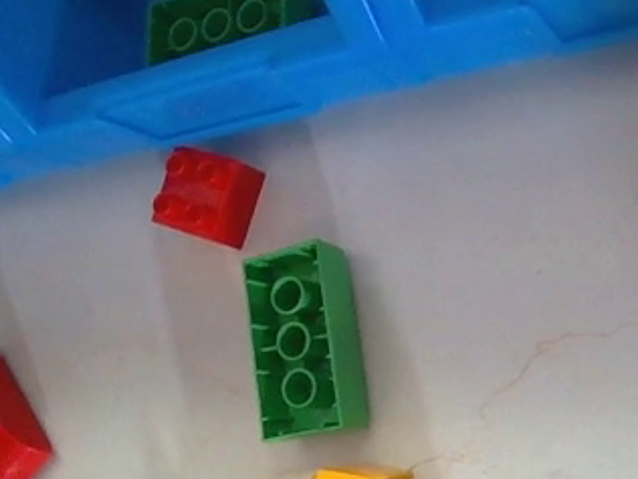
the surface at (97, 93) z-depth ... 28.7 centimetres
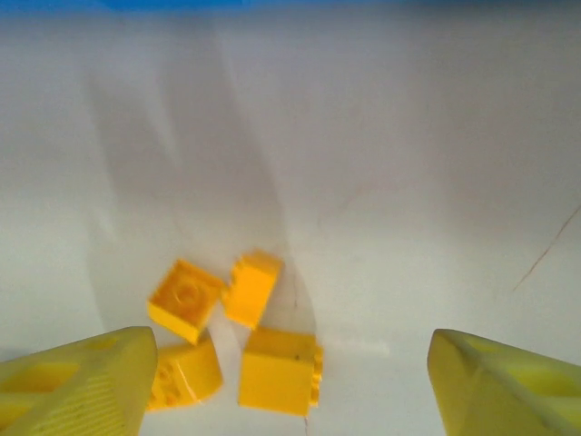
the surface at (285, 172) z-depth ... 20.2 centimetres
